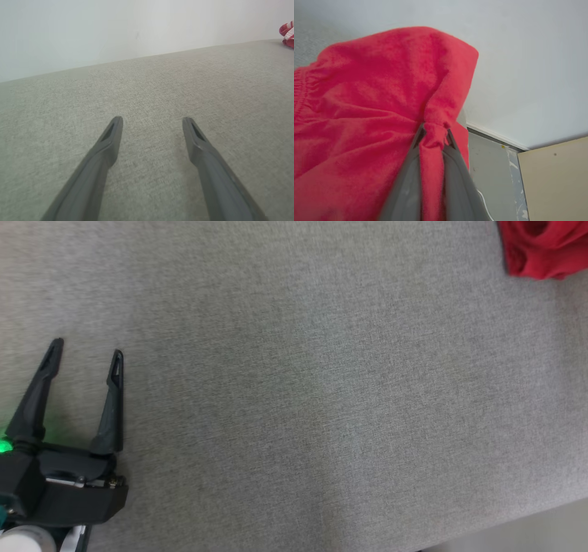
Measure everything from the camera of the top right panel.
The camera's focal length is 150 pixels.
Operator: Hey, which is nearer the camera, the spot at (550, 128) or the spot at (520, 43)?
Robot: spot at (520, 43)
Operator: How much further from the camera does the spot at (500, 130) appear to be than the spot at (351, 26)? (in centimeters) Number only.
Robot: 30.7
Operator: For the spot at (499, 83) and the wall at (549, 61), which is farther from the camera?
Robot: spot at (499, 83)
